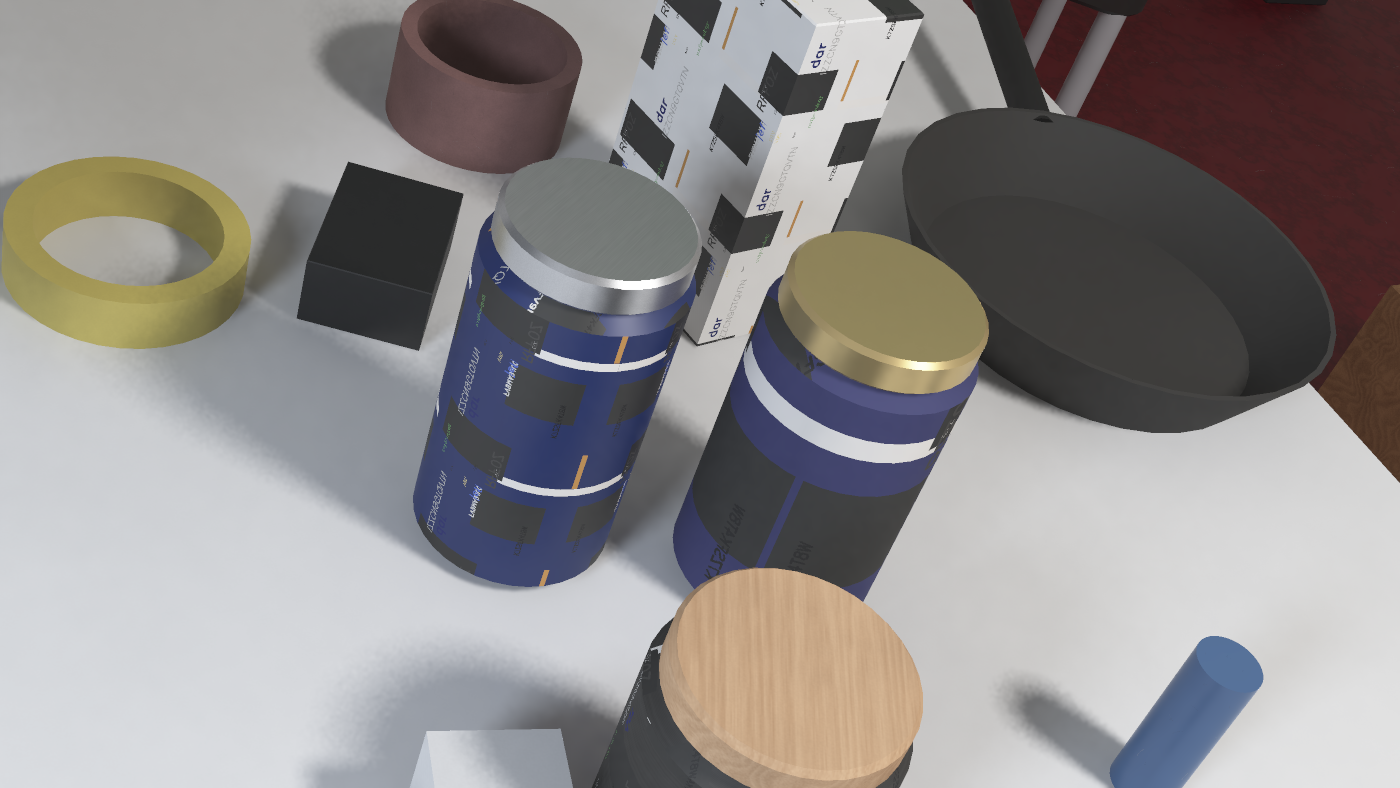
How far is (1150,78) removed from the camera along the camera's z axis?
2.717m

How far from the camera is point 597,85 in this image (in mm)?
955

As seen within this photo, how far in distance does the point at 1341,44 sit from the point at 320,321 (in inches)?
106.20

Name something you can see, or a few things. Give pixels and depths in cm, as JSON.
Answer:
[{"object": "pan", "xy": [1110, 261], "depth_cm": 96.4}]

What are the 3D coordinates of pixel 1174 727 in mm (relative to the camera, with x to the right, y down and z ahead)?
(177, 124, 646)

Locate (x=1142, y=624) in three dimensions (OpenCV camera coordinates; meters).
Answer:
(0.192, 0.100, 0.753)

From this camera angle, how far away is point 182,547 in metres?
0.634

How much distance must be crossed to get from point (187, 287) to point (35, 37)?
221 mm

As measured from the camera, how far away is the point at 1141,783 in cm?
66.6

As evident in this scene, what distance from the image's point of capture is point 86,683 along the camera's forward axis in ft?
1.901

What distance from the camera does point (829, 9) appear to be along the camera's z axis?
2.334ft

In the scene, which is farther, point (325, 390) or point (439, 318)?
point (439, 318)

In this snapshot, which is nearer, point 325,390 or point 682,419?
point 325,390

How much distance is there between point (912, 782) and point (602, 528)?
150 millimetres

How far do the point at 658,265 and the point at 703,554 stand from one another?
14.0 centimetres

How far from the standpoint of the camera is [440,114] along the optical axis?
84.4cm

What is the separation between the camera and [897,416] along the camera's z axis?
604mm

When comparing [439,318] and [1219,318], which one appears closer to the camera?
[439,318]
